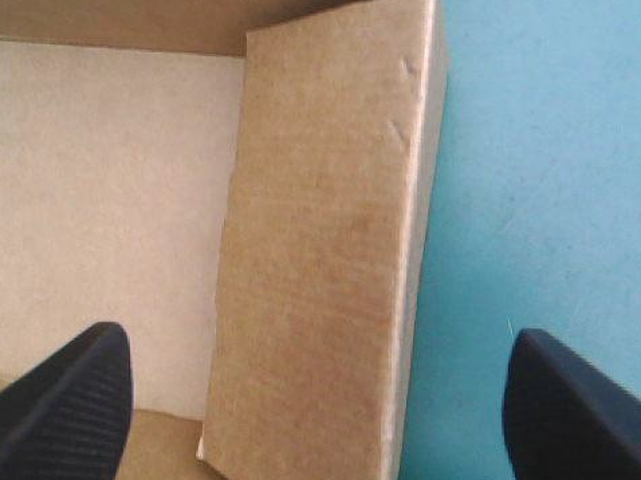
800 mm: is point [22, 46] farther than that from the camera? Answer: no
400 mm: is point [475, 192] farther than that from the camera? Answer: no
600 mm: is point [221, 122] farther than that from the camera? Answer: no
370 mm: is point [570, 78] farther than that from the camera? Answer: no
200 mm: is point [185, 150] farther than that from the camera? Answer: yes
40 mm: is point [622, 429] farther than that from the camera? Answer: yes
